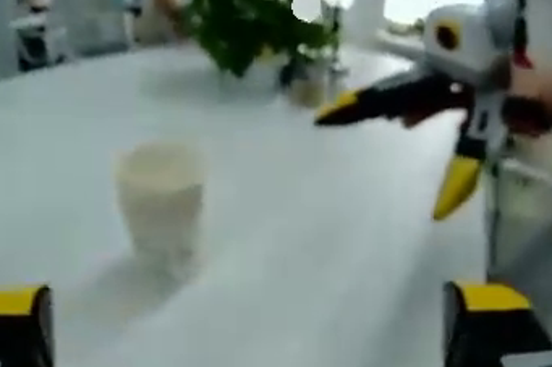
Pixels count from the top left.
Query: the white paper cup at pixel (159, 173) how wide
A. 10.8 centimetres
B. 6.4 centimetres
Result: B
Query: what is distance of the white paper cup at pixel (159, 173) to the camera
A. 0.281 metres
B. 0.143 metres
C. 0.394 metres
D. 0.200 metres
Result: A
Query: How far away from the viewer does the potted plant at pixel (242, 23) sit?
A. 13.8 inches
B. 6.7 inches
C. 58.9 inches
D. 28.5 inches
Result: D
